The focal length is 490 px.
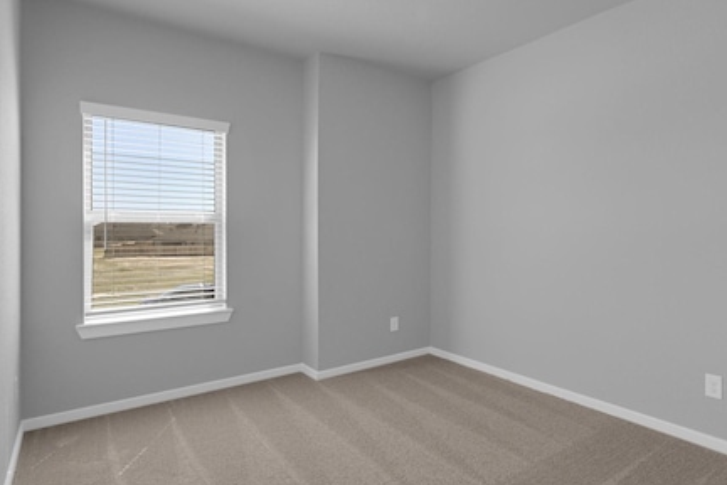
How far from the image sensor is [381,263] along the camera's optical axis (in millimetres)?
4249

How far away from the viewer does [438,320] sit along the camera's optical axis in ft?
14.6

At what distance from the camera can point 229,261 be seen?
3.86 m

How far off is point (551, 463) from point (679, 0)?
2.64m

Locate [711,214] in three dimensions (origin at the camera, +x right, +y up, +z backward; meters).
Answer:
(1.89, 0.15, -2.41)

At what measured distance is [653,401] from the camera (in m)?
2.69

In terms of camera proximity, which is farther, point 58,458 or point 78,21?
point 78,21

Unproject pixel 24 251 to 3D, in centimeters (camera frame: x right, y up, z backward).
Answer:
(-194, -6, -317)

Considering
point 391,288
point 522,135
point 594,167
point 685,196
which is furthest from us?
point 391,288

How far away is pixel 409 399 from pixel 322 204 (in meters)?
1.64

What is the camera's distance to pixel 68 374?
330 cm

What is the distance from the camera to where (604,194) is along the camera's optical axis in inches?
117

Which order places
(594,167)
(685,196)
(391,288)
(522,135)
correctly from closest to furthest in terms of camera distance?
(685,196)
(594,167)
(522,135)
(391,288)

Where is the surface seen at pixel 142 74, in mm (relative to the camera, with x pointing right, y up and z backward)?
(-1432, 1109, -3492)

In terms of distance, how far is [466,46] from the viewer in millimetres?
3656

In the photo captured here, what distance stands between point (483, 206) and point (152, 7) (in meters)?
2.66

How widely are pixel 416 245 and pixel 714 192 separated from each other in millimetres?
2498

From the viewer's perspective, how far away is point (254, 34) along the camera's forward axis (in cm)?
364

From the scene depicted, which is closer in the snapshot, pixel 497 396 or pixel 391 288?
pixel 497 396

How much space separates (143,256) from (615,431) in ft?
10.7

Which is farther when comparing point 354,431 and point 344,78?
point 344,78

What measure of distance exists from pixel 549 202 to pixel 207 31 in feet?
8.85

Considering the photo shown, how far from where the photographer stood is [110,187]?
11.3ft
